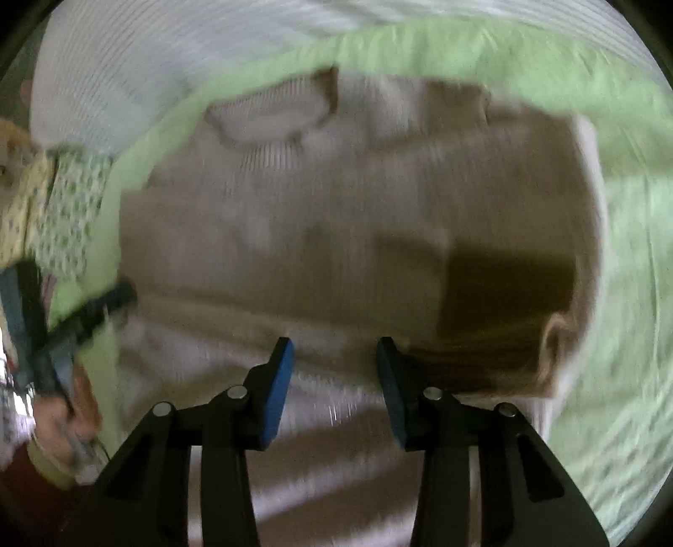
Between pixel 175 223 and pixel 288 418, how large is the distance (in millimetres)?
213

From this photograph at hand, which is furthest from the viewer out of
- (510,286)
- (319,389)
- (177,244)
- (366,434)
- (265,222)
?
(177,244)

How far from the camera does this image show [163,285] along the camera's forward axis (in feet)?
0.741

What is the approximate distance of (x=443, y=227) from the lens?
0.124 m

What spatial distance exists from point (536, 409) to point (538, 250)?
0.078 m

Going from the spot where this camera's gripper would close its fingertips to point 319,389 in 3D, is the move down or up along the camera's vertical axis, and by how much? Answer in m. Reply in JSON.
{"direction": "down", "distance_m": 0.028}

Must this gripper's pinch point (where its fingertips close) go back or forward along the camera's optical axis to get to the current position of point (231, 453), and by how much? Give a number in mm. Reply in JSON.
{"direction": "back", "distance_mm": 73}

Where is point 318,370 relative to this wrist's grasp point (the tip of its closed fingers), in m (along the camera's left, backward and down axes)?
(0.012, -0.025, 0.016)

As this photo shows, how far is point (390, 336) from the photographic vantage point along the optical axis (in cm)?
13.0

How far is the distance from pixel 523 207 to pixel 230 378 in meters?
0.221

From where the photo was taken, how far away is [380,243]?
0.477 ft

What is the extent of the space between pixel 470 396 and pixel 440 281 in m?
0.056

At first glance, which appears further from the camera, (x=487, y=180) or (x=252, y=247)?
(x=252, y=247)

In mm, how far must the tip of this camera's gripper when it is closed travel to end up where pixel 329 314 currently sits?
35

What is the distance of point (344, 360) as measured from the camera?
0.147m

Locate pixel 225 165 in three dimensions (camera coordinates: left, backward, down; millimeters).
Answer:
(106, -215, -112)

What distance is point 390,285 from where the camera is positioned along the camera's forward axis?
138 millimetres

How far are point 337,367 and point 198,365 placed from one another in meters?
0.131

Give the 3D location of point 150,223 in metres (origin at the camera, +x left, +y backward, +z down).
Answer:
(0.212, -0.238, -0.069)

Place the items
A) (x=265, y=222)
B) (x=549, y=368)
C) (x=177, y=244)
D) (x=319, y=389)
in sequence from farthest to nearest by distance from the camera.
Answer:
(x=177, y=244)
(x=265, y=222)
(x=319, y=389)
(x=549, y=368)

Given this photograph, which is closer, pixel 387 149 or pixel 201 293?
pixel 387 149

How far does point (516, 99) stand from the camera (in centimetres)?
11.0

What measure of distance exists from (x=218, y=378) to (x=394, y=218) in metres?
0.175

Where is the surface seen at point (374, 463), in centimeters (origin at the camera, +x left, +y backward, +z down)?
(-2.2, -12.5, 10.4)

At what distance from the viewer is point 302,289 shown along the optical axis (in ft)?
0.558

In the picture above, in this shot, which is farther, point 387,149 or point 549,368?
point 387,149

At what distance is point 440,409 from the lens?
73mm
